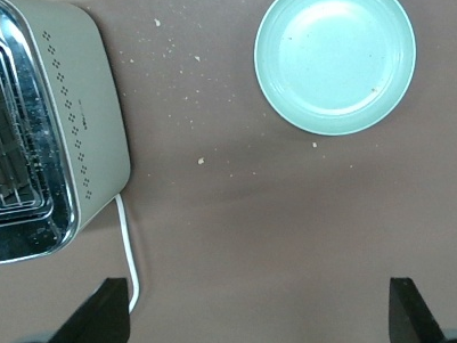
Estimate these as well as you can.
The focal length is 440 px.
For the fingers to line up with the toaster at (92, 115), the hand should shift 7.9 inches left.
The toaster at (92, 115) lies at roughly 18.6 inches from the camera.
